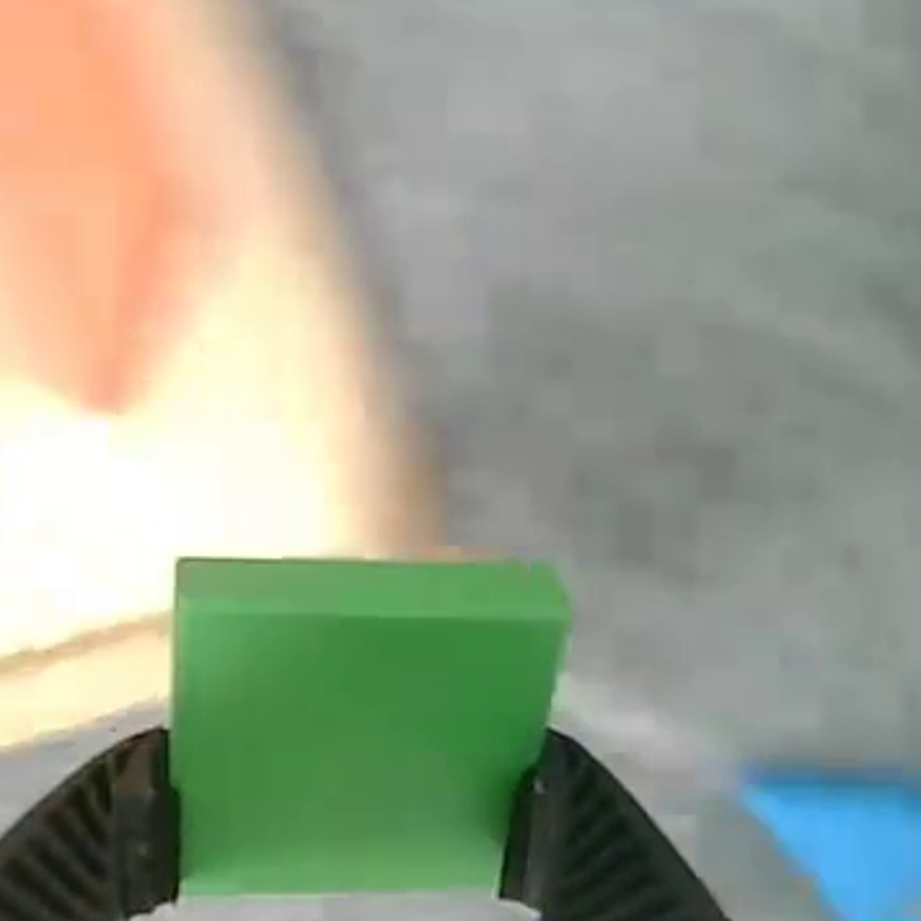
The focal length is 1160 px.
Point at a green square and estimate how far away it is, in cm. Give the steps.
Location: (366, 717)
Opposite edges: (172, 726), (544, 726)
Span in the image = 544 − 172 = 372 px
Physical span ≈ 3.7 cm
Depth = focal length × physical span ÷ span in the image = 1160 × 3.7 ÷ 372 = 11.5 cm
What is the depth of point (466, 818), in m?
0.122
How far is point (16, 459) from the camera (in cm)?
16.3
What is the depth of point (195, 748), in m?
0.115
